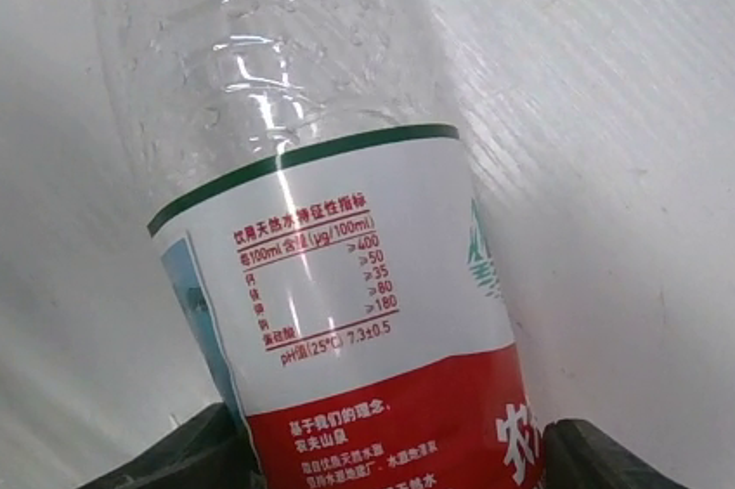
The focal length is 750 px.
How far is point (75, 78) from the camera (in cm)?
18.3
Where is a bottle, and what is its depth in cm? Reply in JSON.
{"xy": [273, 59], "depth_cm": 17.2}
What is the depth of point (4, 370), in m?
0.20
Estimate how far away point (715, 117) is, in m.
0.17
